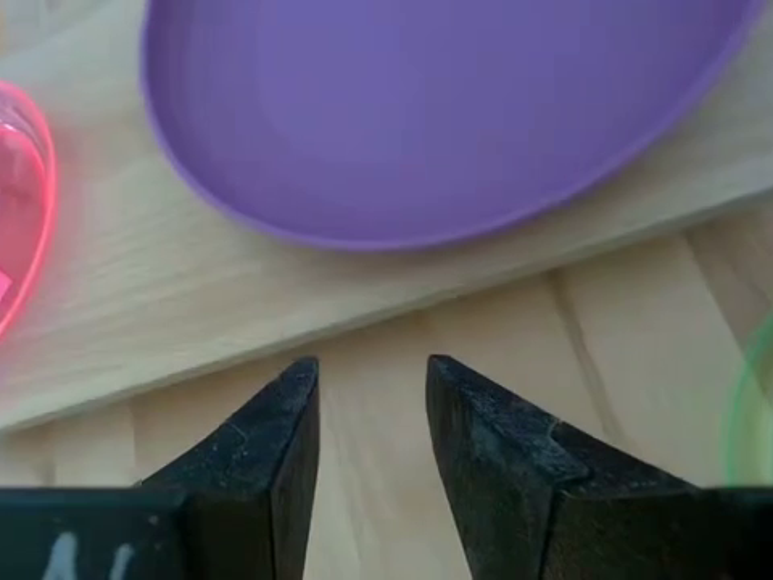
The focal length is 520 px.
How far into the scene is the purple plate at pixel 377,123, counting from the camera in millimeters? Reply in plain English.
Somewhere near 185 millimeters.
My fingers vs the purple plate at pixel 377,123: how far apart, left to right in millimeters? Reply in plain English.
About 8 millimeters to the right, I think.
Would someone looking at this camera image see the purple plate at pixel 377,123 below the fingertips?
No.
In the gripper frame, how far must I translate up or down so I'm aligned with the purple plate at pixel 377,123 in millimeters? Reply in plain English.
Estimate: 50 millimeters up.
